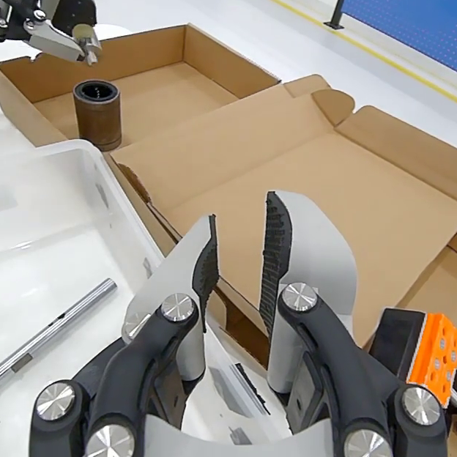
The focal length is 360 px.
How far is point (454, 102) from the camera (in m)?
2.225
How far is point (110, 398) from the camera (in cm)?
6.9
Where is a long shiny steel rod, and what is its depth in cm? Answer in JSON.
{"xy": [83, 307], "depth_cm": 30.3}
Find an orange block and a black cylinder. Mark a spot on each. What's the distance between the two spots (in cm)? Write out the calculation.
Orange block: at (435, 360), depth ≈ 24.3 cm
Black cylinder: at (96, 100), depth ≈ 40.3 cm
Difference across the image ≈ 38.4 cm
Depth difference = 40.3 - 24.3 = 16.0 cm
Straight-line distance = sqrt(difference across the image^2 + depth difference^2) = sqrt(38.4^2 + 16.0^2) = 41.6 cm
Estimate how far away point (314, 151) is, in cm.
44.7
